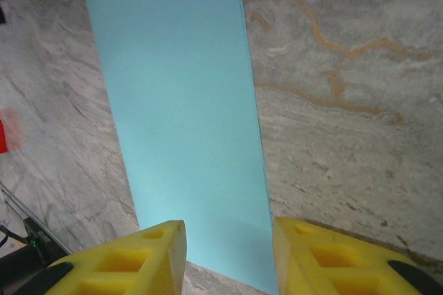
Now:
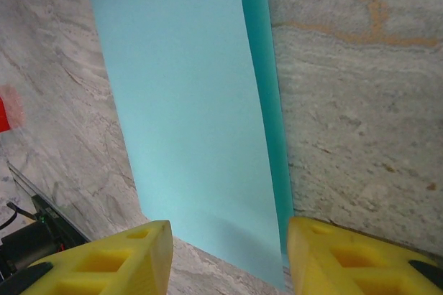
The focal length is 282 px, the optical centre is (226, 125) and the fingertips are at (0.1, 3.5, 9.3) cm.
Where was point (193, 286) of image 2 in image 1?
out of view
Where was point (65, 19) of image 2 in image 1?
[75, 58]
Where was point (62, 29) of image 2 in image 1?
[72, 66]
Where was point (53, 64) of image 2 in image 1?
[59, 96]
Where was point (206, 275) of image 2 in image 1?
out of view
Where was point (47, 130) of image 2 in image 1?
[47, 155]
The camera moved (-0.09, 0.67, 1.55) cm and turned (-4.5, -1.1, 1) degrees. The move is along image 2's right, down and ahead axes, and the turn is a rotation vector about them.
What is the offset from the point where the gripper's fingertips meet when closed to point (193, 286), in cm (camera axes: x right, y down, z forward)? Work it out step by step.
Same point in image 1: out of view, so can't triangulate
Depth by eye ≈ 17.2 cm
Right of the camera = (x − centre x) × depth ÷ focal length = (193 − 226) × 17.2 ÷ 282 = -2.0 cm
Down from the camera = (y − centre y) × depth ÷ focal length = (286 − 125) × 17.2 ÷ 282 = 9.8 cm
From the fingertips = (right, down, depth) − fingertips = (-2.0, 9.8, 17.2) − (0.1, 3.5, 9.3) = (-2.1, 6.3, 7.9) cm
Is that point where the fingertips would close? no
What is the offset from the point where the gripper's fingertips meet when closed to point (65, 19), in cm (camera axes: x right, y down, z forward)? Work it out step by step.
Same point in image 1: (75, 58)
Lens distortion: small, but the parallax is too slight for a reliable depth
Depth by eye ≈ 16.7 cm
Right of the camera ≈ -9.7 cm
Down from the camera ≈ -6.4 cm
From the fingertips = (right, down, depth) − fingertips = (-9.7, -6.4, 16.7) − (0.1, 3.5, 9.3) = (-9.8, -9.9, 7.4) cm
Is that point where the fingertips would close? no
